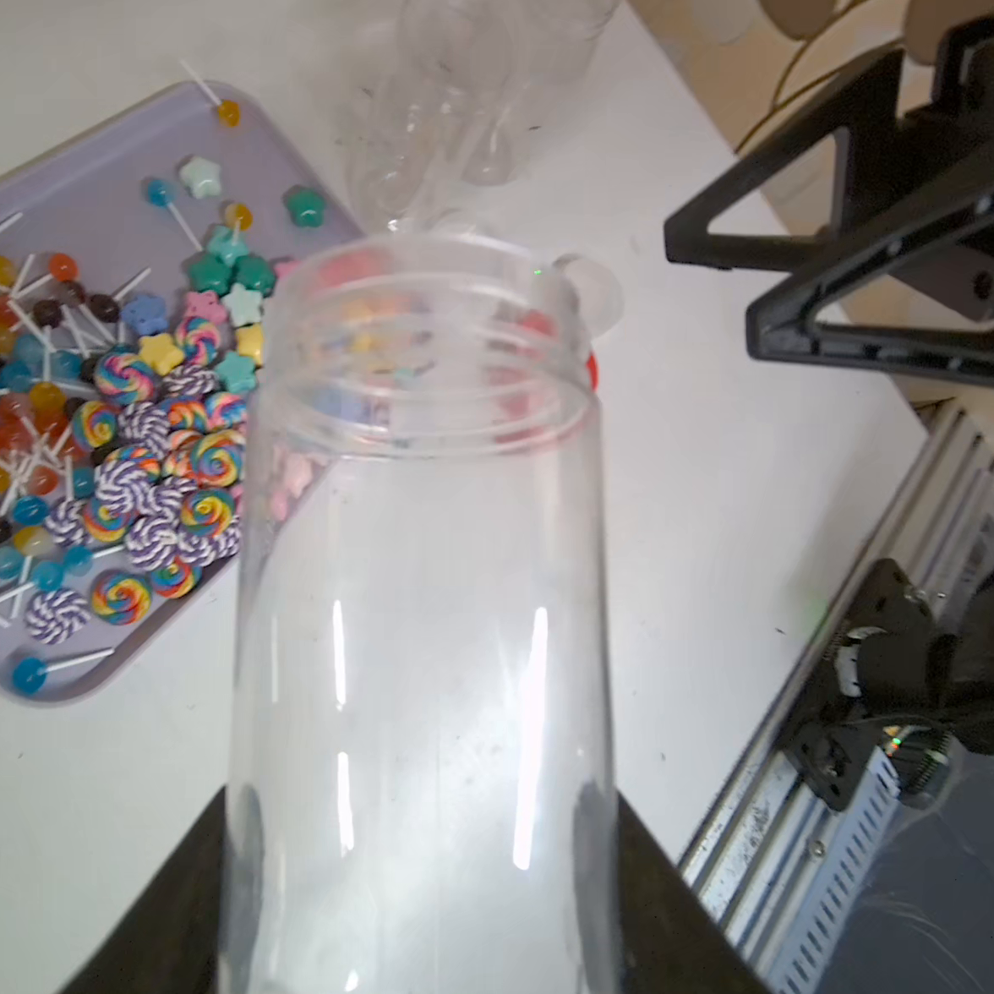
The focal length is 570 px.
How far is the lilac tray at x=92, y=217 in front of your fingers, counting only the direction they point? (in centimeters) 29.3 centimeters
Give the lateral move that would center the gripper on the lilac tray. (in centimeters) 18.6 centimeters to the left
